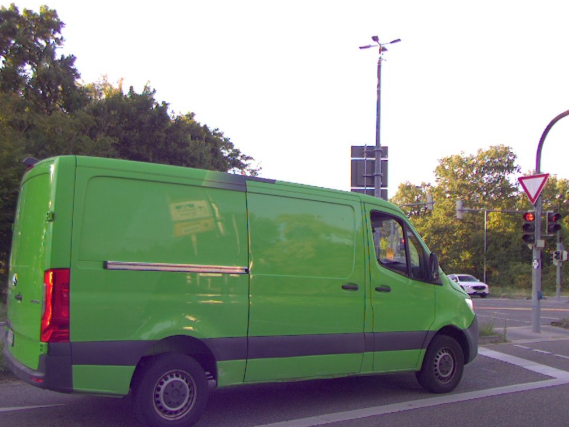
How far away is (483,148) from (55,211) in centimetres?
8340

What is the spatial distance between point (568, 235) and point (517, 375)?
238ft

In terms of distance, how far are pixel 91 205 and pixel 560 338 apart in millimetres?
11309

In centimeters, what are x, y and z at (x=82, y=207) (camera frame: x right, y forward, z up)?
(-167, 445, 5)

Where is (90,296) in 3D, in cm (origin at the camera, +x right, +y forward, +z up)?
(-158, 437, -65)

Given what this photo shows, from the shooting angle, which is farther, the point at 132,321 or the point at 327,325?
the point at 327,325

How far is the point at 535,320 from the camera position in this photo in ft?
56.6

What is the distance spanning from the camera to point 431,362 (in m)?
6.83

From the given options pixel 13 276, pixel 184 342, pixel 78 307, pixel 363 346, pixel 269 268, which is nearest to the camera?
pixel 78 307

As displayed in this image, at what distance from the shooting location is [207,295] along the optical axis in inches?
198

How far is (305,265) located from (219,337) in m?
1.22

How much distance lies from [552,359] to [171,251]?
7425 millimetres

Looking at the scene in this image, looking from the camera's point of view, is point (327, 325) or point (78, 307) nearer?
point (78, 307)

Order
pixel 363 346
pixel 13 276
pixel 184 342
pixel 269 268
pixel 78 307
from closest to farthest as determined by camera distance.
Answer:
pixel 78 307
pixel 13 276
pixel 184 342
pixel 269 268
pixel 363 346

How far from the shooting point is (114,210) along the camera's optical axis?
461 centimetres

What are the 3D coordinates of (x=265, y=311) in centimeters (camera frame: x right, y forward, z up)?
(-19, 537, -92)

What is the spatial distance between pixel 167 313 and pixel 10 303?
1.40 meters

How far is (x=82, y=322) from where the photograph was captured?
14.1ft

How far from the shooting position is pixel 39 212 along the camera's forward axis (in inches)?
169

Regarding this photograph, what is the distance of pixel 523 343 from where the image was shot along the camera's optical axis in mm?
11379

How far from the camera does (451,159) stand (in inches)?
3183

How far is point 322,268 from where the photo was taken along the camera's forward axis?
589 centimetres

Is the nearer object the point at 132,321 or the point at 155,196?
the point at 132,321
